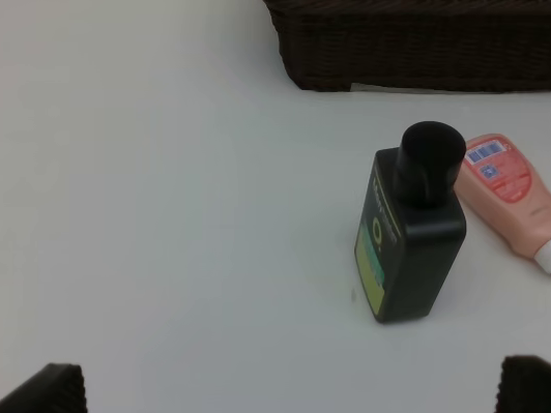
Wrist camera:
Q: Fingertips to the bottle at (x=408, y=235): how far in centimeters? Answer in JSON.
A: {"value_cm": 21.8}
